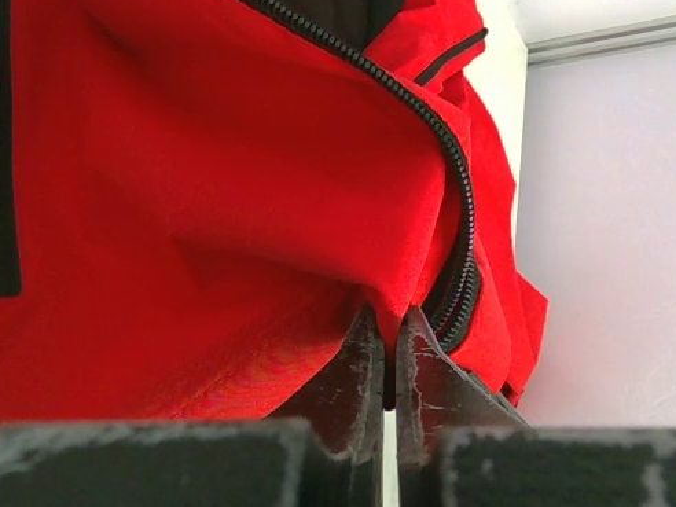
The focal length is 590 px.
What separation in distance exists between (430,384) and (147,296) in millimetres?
114

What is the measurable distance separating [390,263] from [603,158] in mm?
802

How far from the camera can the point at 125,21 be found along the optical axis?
0.184m

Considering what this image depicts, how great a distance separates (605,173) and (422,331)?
0.804 metres

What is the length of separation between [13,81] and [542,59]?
883mm

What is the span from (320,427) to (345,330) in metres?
0.078

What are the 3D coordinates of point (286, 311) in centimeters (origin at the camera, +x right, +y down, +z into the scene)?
(-1.4, 1.6, 16.6)

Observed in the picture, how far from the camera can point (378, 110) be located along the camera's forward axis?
0.492 feet

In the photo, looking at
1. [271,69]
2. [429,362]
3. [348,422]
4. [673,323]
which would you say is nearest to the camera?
[348,422]

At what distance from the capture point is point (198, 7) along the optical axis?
6.46 inches

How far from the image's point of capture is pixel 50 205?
19.0cm

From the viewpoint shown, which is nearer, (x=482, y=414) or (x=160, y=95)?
(x=482, y=414)

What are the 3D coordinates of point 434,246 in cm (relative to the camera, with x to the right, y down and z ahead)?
(2.6, -0.2, 15.3)

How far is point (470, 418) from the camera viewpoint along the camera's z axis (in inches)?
3.11

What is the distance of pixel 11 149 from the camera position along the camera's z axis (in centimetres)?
18.9

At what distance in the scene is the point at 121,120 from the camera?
0.181m

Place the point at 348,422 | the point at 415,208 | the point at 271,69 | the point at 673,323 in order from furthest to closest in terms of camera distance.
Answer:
the point at 673,323, the point at 271,69, the point at 415,208, the point at 348,422

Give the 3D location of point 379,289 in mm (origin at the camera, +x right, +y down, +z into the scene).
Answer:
(10, 8, 137)

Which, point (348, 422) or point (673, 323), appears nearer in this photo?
point (348, 422)

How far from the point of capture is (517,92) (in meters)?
0.854

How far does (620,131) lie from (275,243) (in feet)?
2.690

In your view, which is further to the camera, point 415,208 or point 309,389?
point 415,208

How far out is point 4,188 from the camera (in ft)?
0.601
